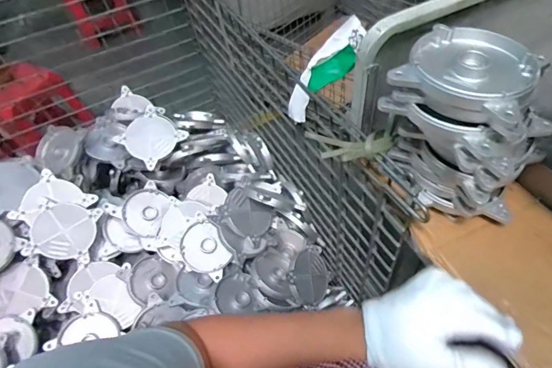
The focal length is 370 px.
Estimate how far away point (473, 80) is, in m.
0.42
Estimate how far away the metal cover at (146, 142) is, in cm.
106.4
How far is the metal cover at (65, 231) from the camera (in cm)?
93.5
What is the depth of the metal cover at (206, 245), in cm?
96.4
